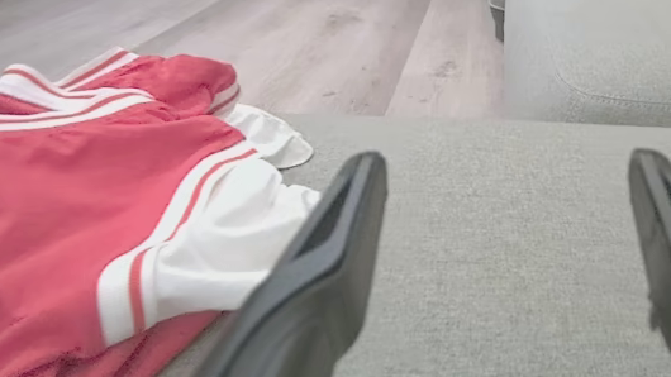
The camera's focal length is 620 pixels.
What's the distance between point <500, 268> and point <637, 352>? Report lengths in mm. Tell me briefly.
The vector from point <500, 268> to point <637, 352> has a length of 75 mm.
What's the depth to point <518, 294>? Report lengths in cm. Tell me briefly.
In this image, the depth of point <518, 294> is roughly 27.4 cm.
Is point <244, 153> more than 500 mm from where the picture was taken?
no
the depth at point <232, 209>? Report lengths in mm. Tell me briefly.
The camera sees point <232, 209> at a depth of 297 mm.
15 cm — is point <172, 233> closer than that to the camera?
no
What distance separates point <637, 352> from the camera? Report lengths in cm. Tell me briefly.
In this image, the depth of point <637, 352> is roughly 23.7 cm.
